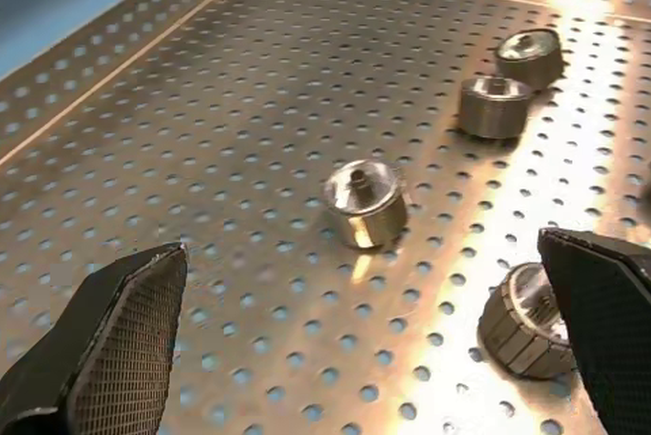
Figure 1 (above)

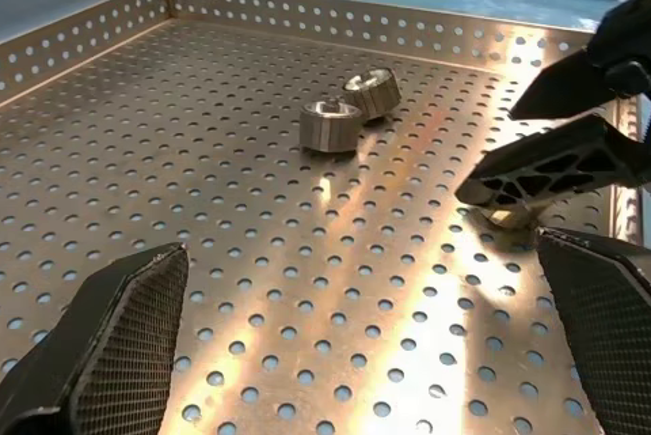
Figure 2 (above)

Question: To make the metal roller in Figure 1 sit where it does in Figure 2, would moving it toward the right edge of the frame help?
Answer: No

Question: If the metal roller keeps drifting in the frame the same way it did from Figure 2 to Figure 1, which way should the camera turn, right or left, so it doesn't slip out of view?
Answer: Right

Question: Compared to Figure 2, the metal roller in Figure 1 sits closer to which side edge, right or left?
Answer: Right

